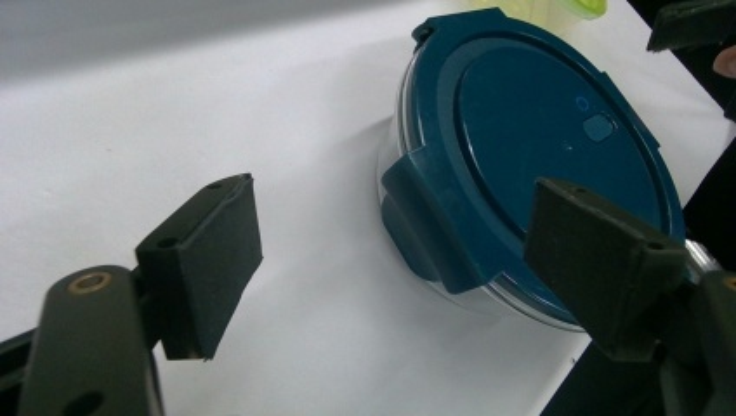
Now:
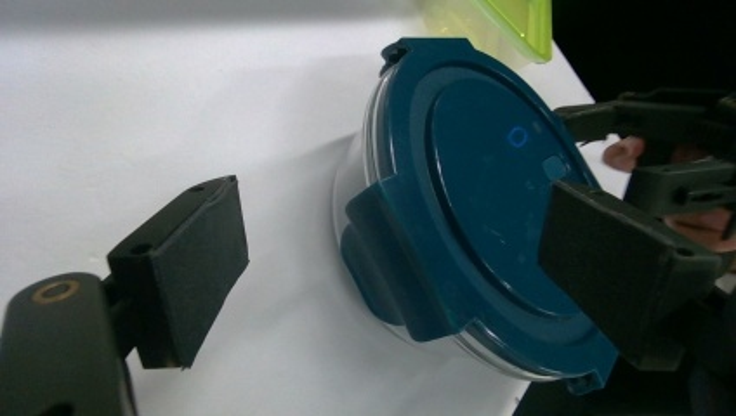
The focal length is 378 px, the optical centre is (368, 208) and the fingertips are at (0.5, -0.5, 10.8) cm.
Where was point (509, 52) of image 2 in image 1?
[558, 12]
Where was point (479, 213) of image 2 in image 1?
[511, 176]
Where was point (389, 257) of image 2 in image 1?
[424, 219]
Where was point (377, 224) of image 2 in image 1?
[409, 192]
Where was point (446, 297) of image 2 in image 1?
[475, 252]
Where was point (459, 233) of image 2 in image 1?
[490, 195]
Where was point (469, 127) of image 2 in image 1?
[501, 95]
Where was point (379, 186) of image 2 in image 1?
[408, 158]
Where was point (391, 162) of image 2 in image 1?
[419, 135]
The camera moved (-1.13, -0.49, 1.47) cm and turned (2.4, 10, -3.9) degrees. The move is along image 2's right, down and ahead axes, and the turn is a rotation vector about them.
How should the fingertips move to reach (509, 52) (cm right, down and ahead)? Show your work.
Same point in image 1: (558, 12)
Lens distortion: small
With the camera's turn undone = (558, 12) rotated by (-2.4, -10, 3.9) degrees = (490, 54)
Parallax in x = 490 - 509 = -19 px
Pixels from centre = 490 - 368 = 122 px
Depth = (focal length · move right - pixels from centre · move ahead) / parallax = (378 · (-1.13) - 122 · 1.47) / (-19) = (-427.14 - 179.34) / (-19) = -606.48 / (-19) = 31.9 cm
Right of the camera ≈ 12.0 cm
Down from the camera ≈ -13.3 cm
Offset = (right, down, depth) - fingertips = (12.0, -13.3, 31.9) - (0.5, -0.5, 10.8) = (11.5, -12.8, 21.1) cm
Would the fingertips close on that exact spot? no
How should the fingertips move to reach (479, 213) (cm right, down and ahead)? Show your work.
Same point in image 1: (511, 176)
Lens distortion: small
With the camera's turn undone = (511, 176) rotated by (-2.4, -10, 3.9) degrees = (441, 200)
Parallax in x = 441 - 479 = -38 px
Pixels from centre = 441 - 368 = 73 px
Depth = (focal length · move right - pixels from centre · move ahead) / parallax = (378 · (-1.13) - 73 · 1.47) / (-38) = (-427.14 - 107.31) / (-38) = -534.45 / (-38) = 14.1 cm
Right of the camera = (x - centre x) · depth / focal length = (479 - 368) · 14.1 / 378 = 4.1 cm
Down from the camera = (y - centre y) · depth / focal length = (213 - 208) · 14.1 / 378 = 0.2 cm
Offset = (right, down, depth) - fingertips = (4.1, 0.2, 14.1) - (0.5, -0.5, 10.8) = (3.6, 0.7, 3.3) cm
Would the fingertips close on that exact spot? no
